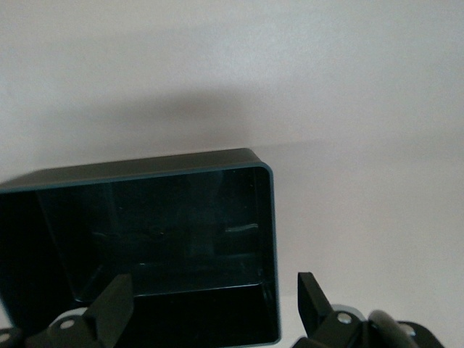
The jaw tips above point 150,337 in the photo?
yes
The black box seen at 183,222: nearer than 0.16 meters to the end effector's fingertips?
no
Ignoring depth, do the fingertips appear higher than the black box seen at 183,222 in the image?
no
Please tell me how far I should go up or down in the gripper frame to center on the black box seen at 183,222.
down: 0.040 meters
